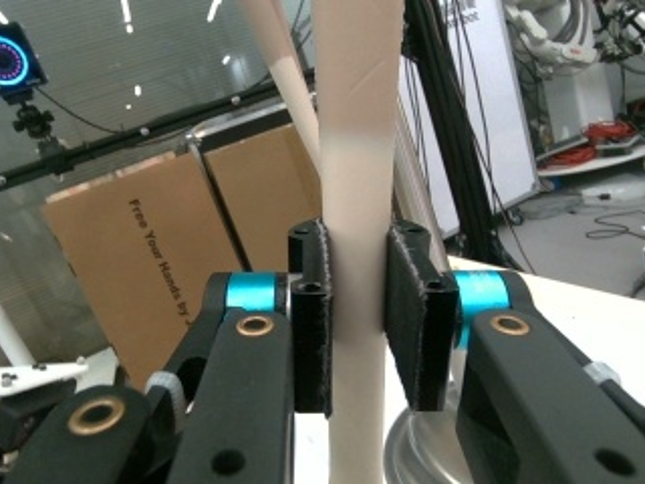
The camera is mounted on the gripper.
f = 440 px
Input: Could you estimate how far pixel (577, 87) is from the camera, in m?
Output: About 2.536 meters
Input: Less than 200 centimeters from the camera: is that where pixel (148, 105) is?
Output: No
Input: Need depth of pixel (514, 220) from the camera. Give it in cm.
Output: About 239.4 centimeters
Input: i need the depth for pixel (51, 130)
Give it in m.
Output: About 0.997 meters
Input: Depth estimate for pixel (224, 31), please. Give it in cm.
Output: About 266.2 centimeters
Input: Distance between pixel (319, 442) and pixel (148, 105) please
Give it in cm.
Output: About 261.2 centimeters
